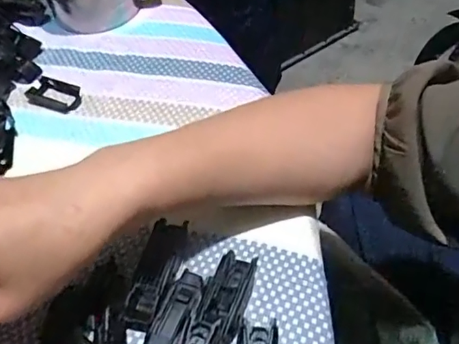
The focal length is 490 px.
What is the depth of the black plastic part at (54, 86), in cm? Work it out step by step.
Edge pixels: (29, 88), (80, 104)
Actual size ≈ 4.4 cm
Size in the image = √((80 − 29)² + (104 − 88)²) = 53 px
Depth = focal length × actual size ÷ size in the image = 490 × 4.4 ÷ 53 = 40.7 cm
